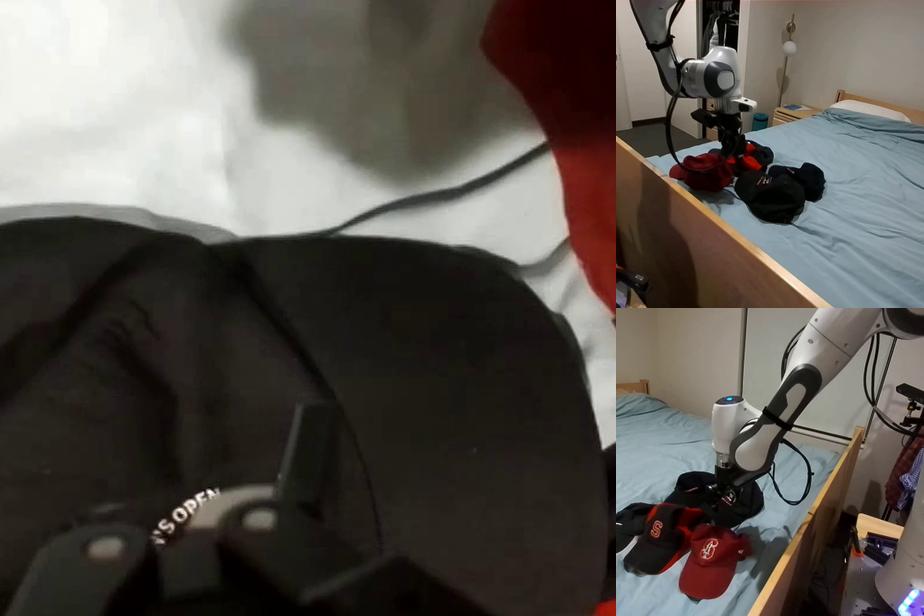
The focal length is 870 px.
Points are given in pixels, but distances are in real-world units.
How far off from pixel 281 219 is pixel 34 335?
0.084 metres

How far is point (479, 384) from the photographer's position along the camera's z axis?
26.7 centimetres

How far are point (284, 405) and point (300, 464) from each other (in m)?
0.139

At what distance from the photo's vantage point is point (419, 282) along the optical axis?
0.901 feet

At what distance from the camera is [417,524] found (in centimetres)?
26.4

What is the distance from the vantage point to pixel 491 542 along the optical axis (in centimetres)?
26.6

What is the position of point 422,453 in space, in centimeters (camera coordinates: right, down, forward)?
(3.6, 4.5, 26.5)

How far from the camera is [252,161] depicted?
11.05 inches

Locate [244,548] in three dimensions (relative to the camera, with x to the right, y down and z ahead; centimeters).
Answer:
(-0.8, 3.1, 11.0)

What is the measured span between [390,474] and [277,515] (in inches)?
5.98

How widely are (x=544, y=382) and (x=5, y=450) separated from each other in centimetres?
16.0

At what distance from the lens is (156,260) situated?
0.278 meters

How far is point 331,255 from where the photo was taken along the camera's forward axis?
0.282 meters

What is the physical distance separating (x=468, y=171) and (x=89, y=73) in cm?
11.8

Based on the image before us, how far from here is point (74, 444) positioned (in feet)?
0.853

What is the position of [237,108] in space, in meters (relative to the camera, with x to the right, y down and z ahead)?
(-0.021, -0.061, 0.272)

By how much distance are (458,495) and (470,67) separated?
5.10 inches

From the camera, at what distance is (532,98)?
0.737 ft
